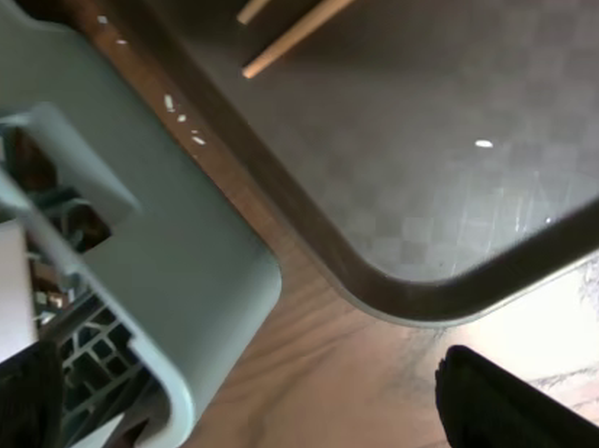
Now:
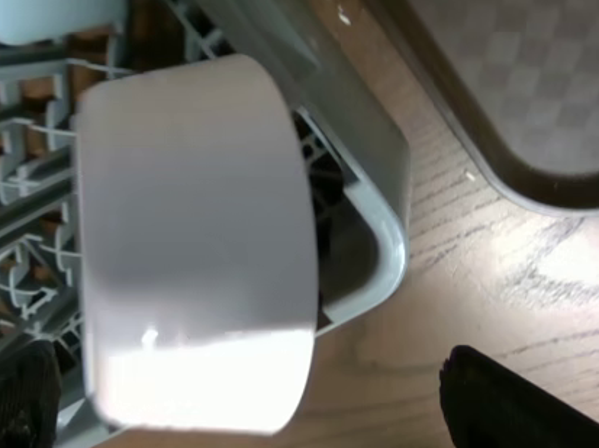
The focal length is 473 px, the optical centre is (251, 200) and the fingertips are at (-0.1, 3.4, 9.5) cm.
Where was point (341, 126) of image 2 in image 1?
[132, 283]
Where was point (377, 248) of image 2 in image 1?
[167, 396]
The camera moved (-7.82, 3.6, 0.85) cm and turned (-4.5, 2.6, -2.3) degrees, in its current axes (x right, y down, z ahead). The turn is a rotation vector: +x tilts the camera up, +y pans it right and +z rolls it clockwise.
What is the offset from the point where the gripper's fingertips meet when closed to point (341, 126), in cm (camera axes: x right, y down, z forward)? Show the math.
In image 1: (132, 283)
Lens distortion: small
With the camera's turn undone = (132, 283) rotated by (4.5, -2.6, 2.3) degrees = (108, 241)
Shift in x = 108 - 341 = -233 px
Pixels from centre = 108 - 251 = -143 px
Depth = (focal length × move right - pixels from centre × move ahead) / shift = (473 × (-7.82) - (-143) × 0.85) / (-233) = (-3698.86 - (-121.55)) / (-233) = -3577.31 / (-233) = 15.4 cm
Right of the camera = (x - centre x) × depth / focal length = (341 - 251) × 15.4 / 473 = 2.9 cm
Down from the camera = (y - centre y) × depth / focal length = (126 - 200) × 15.4 / 473 = -2.4 cm
Offset = (right, down, depth) - fingertips = (2.9, -2.4, 15.4) - (-0.1, 3.4, 9.5) = (3.0, -5.8, 5.9) cm
Between the fingers? no
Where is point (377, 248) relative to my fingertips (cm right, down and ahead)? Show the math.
In image 1: (167, 396)
Lens distortion: small
With the camera's turn undone = (167, 396) rotated by (4.5, -2.6, 2.3) degrees = (140, 352)
Shift in x = 140 - 377 = -237 px
Pixels from centre = 140 - 251 = -111 px
Depth = (focal length × move right - pixels from centre × move ahead) / shift = (473 × (-7.82) - (-111) × 0.85) / (-237) = (-3698.86 - (-94.35)) / (-237) = -3604.51 / (-237) = 15.2 cm
Right of the camera = (x - centre x) × depth / focal length = (377 - 251) × 15.2 / 473 = 4.0 cm
Down from the camera = (y - centre y) × depth / focal length = (248 - 200) × 15.2 / 473 = 1.5 cm
Offset = (right, down, depth) - fingertips = (4.0, 1.5, 15.2) - (-0.1, 3.4, 9.5) = (4.1, -1.9, 5.7) cm
Between the fingers? no
